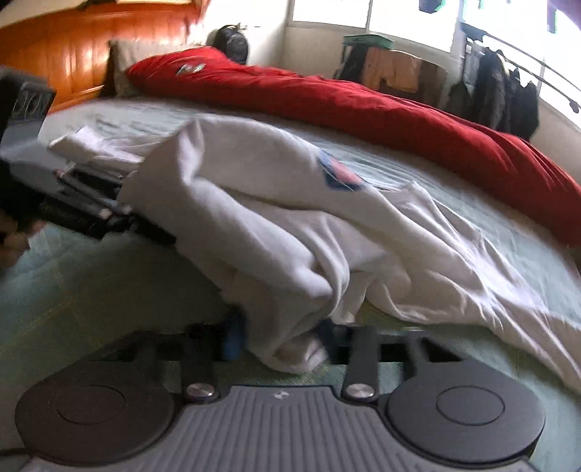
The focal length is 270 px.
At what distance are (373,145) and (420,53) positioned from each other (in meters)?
1.92

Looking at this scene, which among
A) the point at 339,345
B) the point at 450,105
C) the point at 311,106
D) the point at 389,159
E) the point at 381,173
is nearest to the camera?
the point at 339,345

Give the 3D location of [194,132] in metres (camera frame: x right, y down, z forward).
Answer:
(-0.041, -0.055, 0.114)

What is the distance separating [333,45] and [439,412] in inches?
103.53

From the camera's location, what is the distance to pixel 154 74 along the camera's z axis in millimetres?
854

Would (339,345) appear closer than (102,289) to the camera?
Yes

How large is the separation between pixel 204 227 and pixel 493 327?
237 mm

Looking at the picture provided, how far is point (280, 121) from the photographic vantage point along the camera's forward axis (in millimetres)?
594

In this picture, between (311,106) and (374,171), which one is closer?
(374,171)

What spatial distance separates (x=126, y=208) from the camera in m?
0.15

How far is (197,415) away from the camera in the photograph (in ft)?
0.16

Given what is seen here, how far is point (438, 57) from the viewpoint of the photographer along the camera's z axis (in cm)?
145.9

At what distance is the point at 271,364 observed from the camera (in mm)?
127

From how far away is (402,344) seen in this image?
7.6 cm

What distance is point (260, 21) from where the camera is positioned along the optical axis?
67.62 inches

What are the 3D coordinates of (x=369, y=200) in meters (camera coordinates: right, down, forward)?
(0.048, -0.027, 0.140)

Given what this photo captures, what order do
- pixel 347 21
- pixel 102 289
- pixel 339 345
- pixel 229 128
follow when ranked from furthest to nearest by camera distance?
pixel 347 21 > pixel 102 289 > pixel 229 128 > pixel 339 345

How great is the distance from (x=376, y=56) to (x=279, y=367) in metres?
1.84

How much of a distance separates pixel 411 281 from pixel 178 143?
162mm

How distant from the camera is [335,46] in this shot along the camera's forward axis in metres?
1.86

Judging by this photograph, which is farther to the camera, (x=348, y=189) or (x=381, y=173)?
(x=381, y=173)

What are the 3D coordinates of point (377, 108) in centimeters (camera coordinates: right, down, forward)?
(21.9, -32.2, 52.7)

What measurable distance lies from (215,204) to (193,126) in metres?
0.04
